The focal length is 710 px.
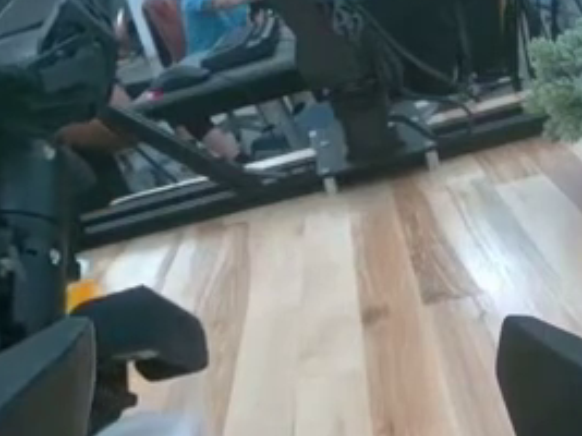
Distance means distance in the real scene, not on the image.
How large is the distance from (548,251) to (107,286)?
40.0 centimetres

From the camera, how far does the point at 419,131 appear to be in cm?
76.4

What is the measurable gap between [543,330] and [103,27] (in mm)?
334

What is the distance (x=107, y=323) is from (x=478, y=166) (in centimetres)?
49.8

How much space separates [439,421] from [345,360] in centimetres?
8.8

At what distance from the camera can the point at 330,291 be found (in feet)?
1.790

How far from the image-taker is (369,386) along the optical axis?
41.9 centimetres

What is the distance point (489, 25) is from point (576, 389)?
58.72 inches

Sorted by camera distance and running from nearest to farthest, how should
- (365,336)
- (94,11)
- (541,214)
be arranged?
(94,11) → (365,336) → (541,214)

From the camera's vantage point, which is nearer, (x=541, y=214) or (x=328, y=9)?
(x=541, y=214)

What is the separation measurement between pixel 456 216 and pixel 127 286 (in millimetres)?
308

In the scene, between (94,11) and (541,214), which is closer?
(94,11)

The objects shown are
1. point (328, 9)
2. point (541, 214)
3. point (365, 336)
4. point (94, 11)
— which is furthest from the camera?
point (328, 9)

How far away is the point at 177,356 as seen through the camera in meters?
0.300

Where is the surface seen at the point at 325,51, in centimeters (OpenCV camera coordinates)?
(3.1, -15.8, 68.0)

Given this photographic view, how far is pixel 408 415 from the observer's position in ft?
1.262

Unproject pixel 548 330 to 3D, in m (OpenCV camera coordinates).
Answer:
(0.036, 0.016, 0.102)

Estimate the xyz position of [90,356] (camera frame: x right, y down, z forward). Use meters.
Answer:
(-0.029, 0.020, 0.101)

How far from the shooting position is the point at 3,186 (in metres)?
0.330

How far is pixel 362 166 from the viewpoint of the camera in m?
0.736

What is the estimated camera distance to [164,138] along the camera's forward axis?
75.6cm

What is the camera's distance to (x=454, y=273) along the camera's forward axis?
0.518 m

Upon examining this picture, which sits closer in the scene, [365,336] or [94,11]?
[94,11]
